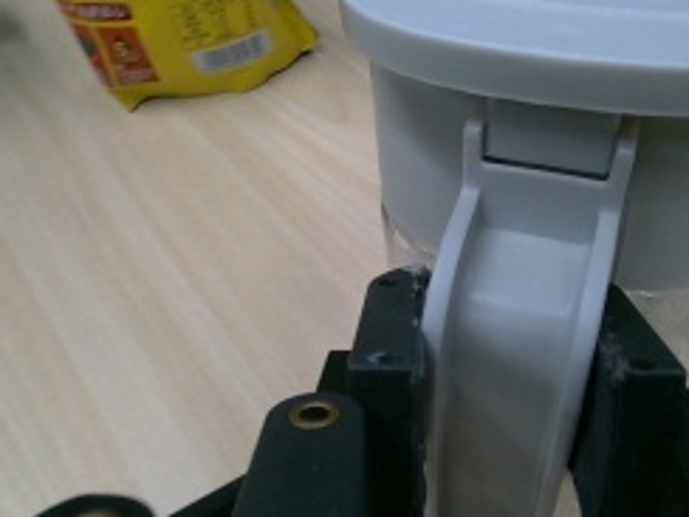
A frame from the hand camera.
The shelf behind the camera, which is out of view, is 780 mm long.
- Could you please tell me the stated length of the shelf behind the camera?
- The shelf is stated to be 780 mm long.
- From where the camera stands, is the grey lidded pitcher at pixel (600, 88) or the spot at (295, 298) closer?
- the grey lidded pitcher at pixel (600, 88)
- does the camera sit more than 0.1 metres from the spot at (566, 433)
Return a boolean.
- false
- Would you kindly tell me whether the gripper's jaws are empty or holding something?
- The jaws are holding something between them.
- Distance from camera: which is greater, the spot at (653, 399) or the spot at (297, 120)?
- the spot at (297, 120)
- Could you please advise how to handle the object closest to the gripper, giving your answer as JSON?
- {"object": "light grey container with a handle", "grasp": "hold the handle firmly from both sides", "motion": "lift slowly and keep it level", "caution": "avoid tilting it, as it may have contents that could spill"}
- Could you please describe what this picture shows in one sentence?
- A black robotic gripper is holding the handle of a light grey lidded container on a pale wood-grain surface, with a yellow packet lying in the background.
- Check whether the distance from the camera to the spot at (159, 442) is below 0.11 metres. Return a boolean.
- false
